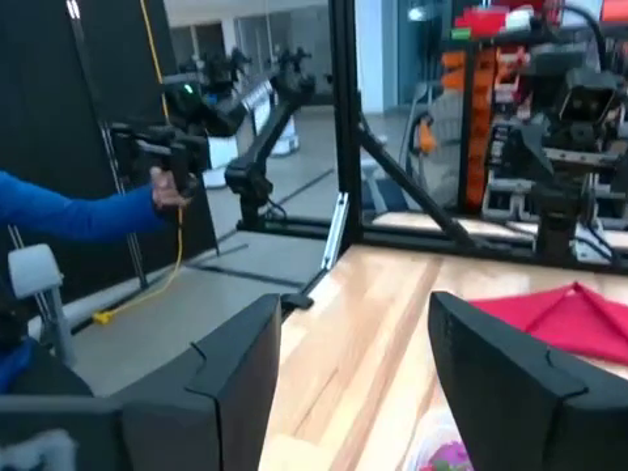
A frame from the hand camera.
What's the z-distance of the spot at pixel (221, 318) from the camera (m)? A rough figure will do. 2.1 m
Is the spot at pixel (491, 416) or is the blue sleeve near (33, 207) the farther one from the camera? the blue sleeve near (33, 207)
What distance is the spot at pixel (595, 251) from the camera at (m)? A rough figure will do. 0.7 m
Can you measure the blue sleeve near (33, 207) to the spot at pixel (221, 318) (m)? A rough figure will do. 1.4 m
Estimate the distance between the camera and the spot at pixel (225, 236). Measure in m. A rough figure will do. 3.0 m
